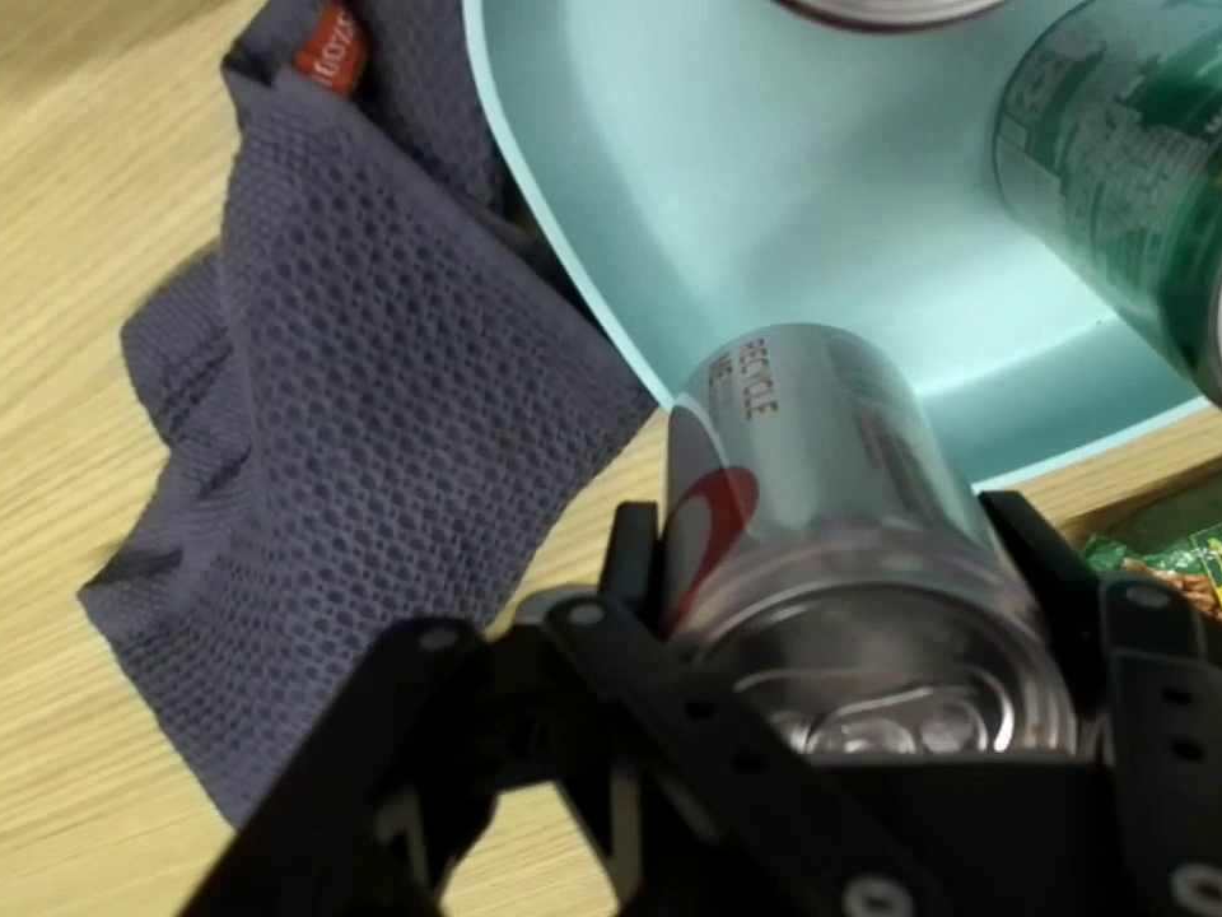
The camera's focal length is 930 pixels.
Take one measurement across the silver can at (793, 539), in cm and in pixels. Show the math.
Actual size ≈ 4.9 cm
Endpoints: (665, 539), (994, 539)
Size in the image = 994 - 665 = 329 px
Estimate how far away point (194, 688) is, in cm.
25.1
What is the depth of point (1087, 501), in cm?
26.6
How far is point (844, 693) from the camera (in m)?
0.123
